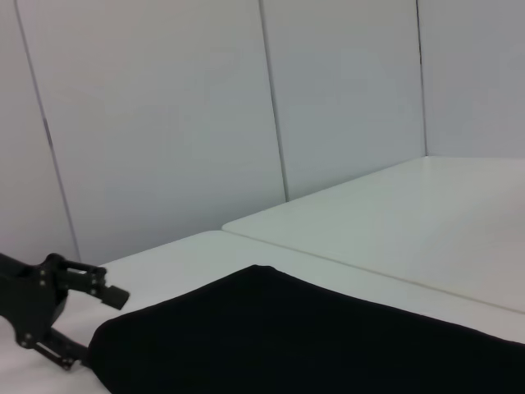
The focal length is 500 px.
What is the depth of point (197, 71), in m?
0.88
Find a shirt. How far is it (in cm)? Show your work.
Location: (312, 345)
Edges: (97, 329), (473, 329)
Size in pixels = 473 - 97 = 376 px
True size ≈ 36.2 cm
Distance = focal length * true size / size in pixels = 500 * 36.2 / 376 = 48.1 cm
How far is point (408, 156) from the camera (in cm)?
116.2
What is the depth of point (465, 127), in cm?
108.7
